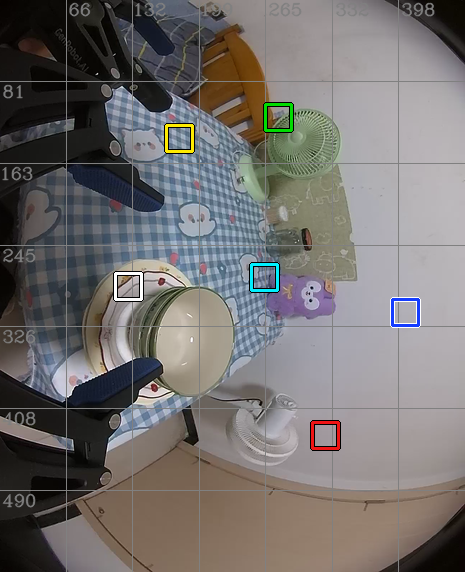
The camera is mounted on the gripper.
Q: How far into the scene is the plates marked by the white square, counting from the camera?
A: approximately 0.263 metres
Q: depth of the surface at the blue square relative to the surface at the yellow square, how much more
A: approximately 0.108 metres
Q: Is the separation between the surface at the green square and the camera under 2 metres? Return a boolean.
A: true
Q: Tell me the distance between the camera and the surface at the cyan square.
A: approximately 0.675 metres
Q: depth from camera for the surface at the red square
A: approximately 0.715 metres
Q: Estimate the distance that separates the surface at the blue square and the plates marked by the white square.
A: approximately 0.766 metres
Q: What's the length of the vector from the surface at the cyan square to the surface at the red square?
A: approximately 0.758 metres
